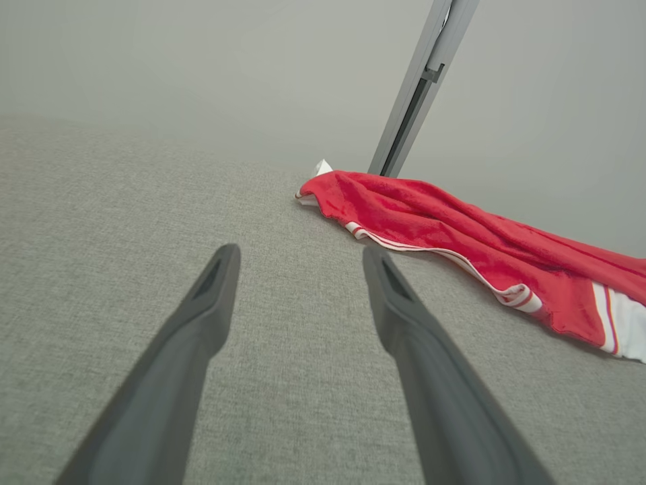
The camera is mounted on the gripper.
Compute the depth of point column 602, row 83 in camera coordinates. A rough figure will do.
63 cm
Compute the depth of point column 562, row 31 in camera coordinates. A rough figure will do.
58 cm
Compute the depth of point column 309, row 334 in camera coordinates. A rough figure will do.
20 cm
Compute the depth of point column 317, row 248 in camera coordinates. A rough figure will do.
27 cm
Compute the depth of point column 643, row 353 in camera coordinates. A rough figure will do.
26 cm
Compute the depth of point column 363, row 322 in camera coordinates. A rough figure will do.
22 cm
